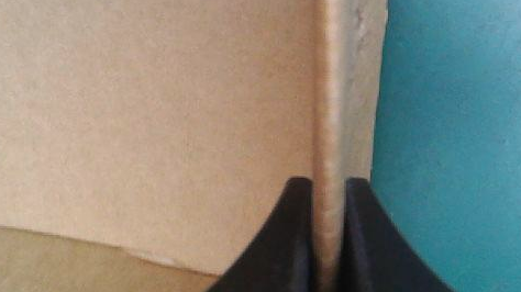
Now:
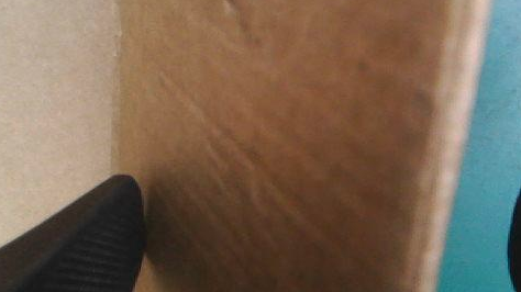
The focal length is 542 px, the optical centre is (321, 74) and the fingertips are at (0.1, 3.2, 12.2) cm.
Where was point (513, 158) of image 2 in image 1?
[493, 132]
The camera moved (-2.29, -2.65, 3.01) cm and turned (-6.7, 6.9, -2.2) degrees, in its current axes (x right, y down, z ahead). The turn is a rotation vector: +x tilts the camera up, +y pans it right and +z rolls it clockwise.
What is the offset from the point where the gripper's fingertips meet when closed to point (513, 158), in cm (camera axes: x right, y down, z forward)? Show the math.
Same point in image 1: (493, 132)
Lens distortion: small
Without the rotation = (493, 132) rotated by (6.7, -6.9, 2.2) degrees = (422, 73)
Disparity in x = 422 − 513 = -91 px
Pixels from centre = 422 − 321 = 101 px
Depth = (focal length × move right − pixels from centre × move ahead) ÷ disparity = (542 × (-2.29) − 101 × 3.01) ÷ (-91) = (-1241.18 − 304.01) ÷ (-91) = -1545.19 ÷ (-91) = 17.0 cm
Right of the camera = (x − centre x) × depth ÷ focal length = (513 − 321) × 17.0 ÷ 542 = 6.0 cm
Down from the camera = (y − centre y) × depth ÷ focal length = (158 − 74) × 17.0 ÷ 542 = 2.6 cm
Offset = (right, down, depth) − fingertips = (6.0, 2.6, 17.0) − (0.1, 3.2, 12.2) = (5.9, -0.6, 4.8) cm
Would closing now pinch that exact spot? no
